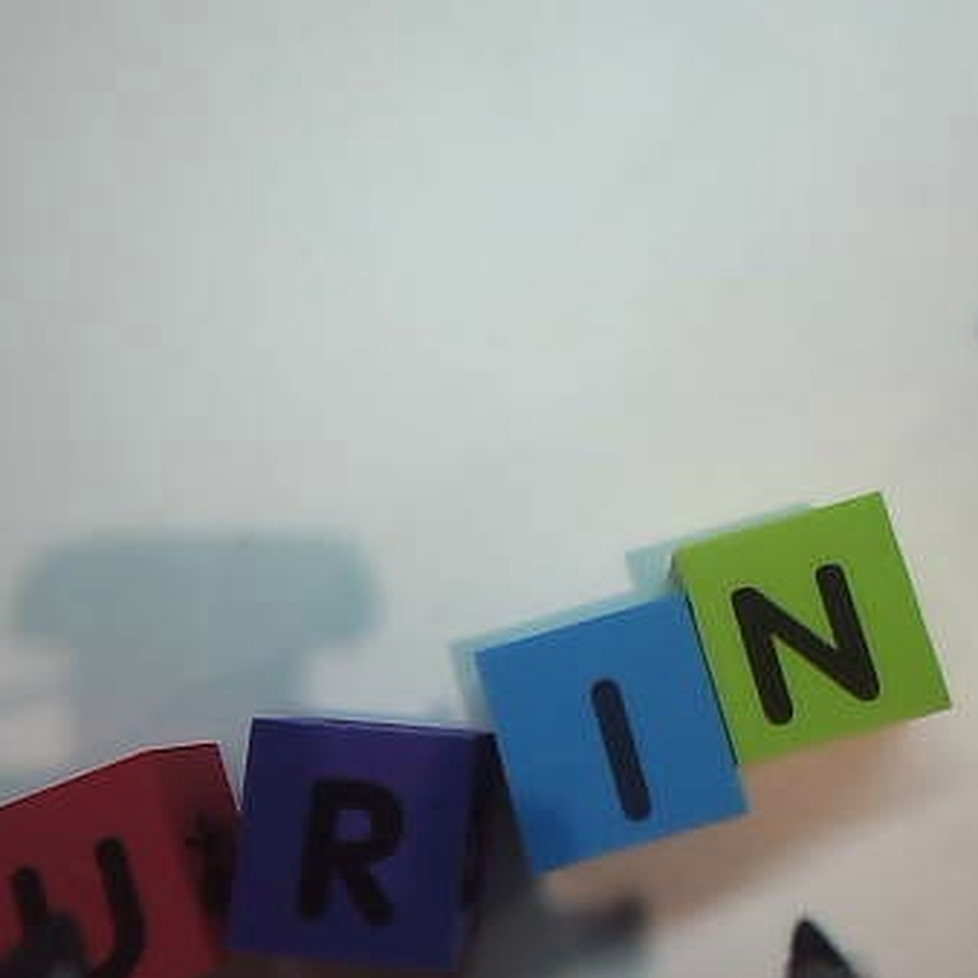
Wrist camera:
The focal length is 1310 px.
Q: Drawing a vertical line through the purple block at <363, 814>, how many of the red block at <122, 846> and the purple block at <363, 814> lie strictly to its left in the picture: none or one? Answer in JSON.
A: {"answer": "one"}
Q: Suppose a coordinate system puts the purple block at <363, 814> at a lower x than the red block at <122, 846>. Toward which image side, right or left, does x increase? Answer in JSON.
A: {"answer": "left"}
